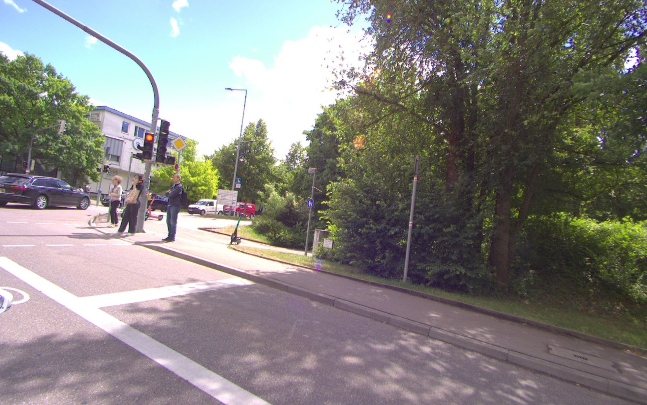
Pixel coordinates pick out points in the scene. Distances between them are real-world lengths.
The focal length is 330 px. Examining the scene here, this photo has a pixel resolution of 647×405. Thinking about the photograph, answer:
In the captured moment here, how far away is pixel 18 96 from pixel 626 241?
43674mm

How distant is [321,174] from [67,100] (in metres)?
26.6

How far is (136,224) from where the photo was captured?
9986 millimetres

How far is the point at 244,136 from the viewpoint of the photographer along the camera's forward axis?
90.0 feet

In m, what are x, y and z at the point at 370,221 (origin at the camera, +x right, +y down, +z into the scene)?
(1.20, 0.25, 8.71)

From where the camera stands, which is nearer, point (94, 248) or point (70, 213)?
point (94, 248)

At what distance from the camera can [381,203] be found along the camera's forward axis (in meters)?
8.46

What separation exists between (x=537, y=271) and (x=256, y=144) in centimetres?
2218

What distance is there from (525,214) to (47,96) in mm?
38629

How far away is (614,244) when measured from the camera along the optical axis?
35.0 feet

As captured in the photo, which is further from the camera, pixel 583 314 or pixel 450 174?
pixel 450 174

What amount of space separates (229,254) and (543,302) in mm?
8467

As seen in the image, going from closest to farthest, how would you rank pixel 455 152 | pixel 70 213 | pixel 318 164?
pixel 455 152, pixel 70 213, pixel 318 164

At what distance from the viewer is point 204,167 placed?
48.3 meters

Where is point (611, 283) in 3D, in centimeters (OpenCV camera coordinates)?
(807, 194, 936)

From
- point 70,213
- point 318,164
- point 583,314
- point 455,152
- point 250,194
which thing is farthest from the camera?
point 250,194

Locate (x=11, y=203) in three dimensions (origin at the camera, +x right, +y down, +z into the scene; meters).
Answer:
(-13.15, -0.34, 13.98)

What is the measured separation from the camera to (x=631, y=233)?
10510mm

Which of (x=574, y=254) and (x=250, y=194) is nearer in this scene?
(x=574, y=254)

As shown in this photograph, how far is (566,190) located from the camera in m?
8.80

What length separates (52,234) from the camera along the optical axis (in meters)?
8.79

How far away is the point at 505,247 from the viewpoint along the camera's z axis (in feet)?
29.7

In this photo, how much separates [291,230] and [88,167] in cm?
2434
